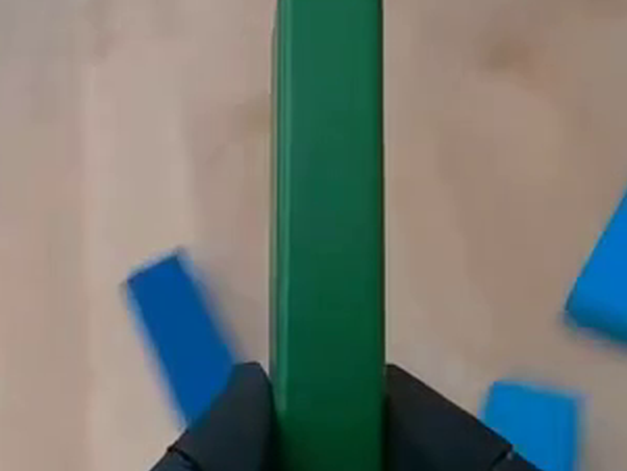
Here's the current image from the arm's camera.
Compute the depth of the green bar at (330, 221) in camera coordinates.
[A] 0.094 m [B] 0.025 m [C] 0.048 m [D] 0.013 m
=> A
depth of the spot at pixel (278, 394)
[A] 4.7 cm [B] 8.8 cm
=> B
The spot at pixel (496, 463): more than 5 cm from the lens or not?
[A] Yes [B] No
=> A
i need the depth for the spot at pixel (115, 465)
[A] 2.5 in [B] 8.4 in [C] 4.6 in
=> B
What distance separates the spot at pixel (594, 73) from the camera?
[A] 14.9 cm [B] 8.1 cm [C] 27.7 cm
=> C
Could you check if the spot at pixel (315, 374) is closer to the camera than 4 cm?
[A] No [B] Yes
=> A
